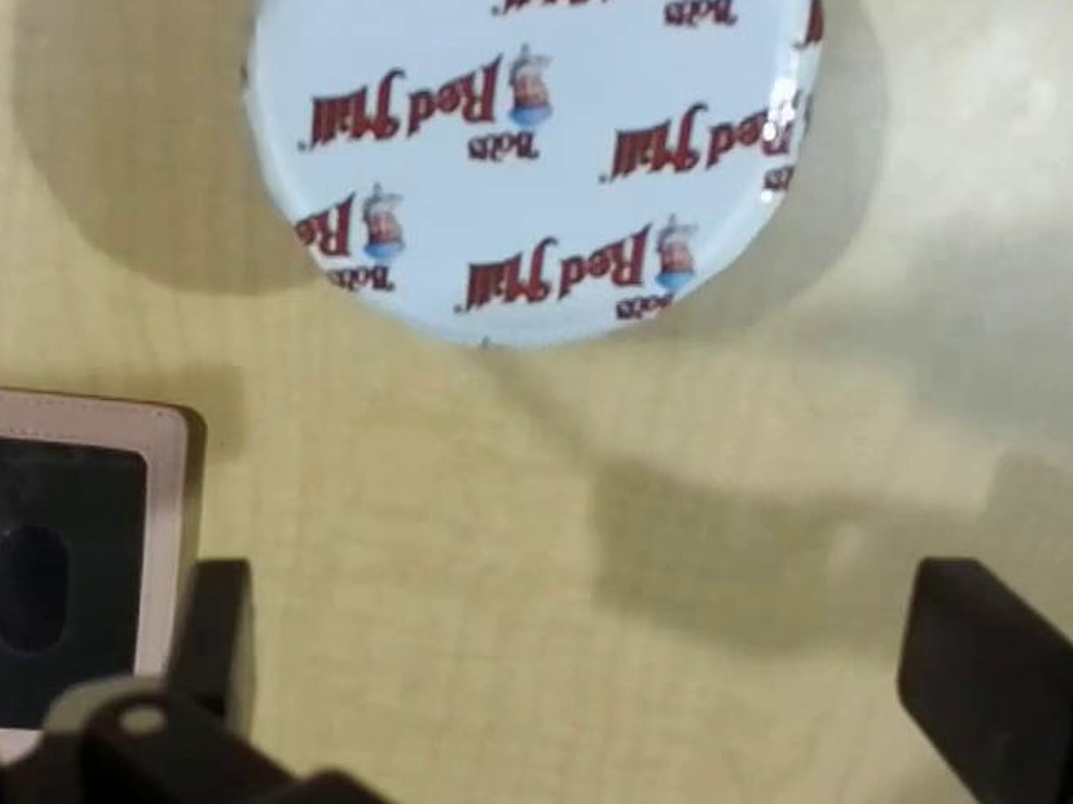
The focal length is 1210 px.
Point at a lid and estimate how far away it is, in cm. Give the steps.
Location: (539, 50)
Endpoints: (251, 118), (803, 118)
Size in the image = 803 - 251 = 552 px
Physical size ~ 9.1 cm
Distance = focal length * physical size / size in the image = 1210 * 9.1 / 552 = 19.9 cm
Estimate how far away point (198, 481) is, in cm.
30.1
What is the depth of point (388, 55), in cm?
19.6
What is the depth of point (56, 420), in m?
0.293
